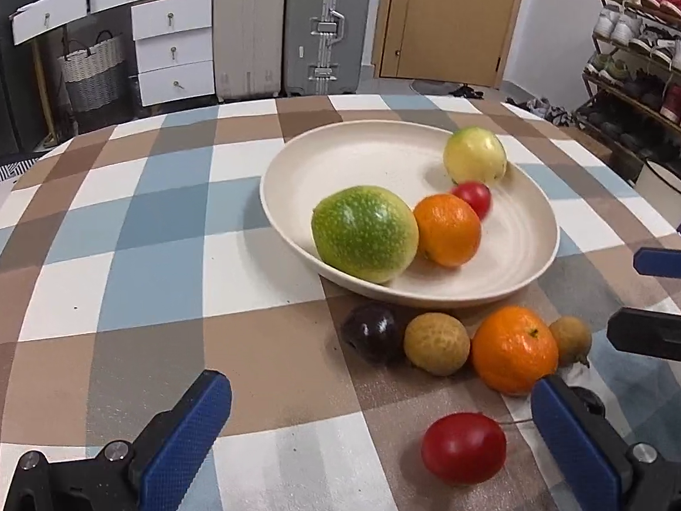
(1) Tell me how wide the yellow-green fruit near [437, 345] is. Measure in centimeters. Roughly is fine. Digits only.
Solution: 3
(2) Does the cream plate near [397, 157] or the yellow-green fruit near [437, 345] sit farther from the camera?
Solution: cream plate
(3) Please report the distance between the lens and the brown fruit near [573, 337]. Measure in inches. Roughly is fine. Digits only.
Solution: 7
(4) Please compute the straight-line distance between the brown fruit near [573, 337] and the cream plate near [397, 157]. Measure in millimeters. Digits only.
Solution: 231
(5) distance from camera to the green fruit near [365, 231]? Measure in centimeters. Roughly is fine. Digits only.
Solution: 19
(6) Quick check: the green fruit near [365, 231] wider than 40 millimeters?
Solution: yes
